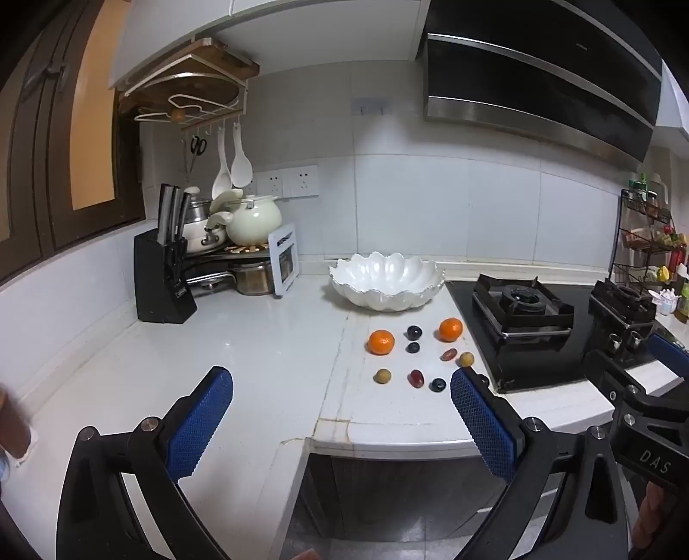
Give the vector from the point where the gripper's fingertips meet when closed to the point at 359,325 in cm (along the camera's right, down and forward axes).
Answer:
(3.7, 3.3, 40.8)

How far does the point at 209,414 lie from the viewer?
0.283 feet

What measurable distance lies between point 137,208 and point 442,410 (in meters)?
0.94

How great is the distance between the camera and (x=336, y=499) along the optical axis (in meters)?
0.40

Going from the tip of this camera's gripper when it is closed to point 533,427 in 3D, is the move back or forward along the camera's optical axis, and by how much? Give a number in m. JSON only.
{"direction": "back", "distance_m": 0.069}

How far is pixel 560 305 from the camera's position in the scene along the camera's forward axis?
0.44 m

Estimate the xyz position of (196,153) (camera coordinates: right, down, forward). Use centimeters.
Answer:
(-42.8, -41.1, 62.1)

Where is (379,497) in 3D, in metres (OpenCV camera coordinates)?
(0.069, 0.371, 0.372)

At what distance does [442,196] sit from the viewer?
0.69 m

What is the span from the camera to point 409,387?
368 mm

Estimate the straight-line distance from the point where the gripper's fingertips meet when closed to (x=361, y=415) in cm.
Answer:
23.5

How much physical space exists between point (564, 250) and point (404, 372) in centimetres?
77.8

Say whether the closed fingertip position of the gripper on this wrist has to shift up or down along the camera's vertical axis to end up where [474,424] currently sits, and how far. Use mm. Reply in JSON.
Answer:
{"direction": "down", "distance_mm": 17}

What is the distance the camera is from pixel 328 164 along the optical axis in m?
0.70

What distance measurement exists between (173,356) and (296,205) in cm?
54.1

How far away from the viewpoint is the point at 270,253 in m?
0.61

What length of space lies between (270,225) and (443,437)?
615mm

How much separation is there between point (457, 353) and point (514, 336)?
0.14 m

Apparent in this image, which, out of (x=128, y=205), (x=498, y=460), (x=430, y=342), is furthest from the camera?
(x=128, y=205)

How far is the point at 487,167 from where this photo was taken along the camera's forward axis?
0.62 meters

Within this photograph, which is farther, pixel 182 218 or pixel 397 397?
pixel 182 218

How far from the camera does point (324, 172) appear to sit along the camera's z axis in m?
0.71

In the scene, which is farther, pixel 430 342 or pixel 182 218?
pixel 182 218

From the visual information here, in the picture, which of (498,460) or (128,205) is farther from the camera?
(128,205)

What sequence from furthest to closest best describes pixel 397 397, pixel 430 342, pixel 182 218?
pixel 182 218
pixel 430 342
pixel 397 397

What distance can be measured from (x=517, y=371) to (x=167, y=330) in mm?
734

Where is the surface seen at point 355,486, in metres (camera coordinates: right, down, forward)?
(0.023, 0.324, 0.355)
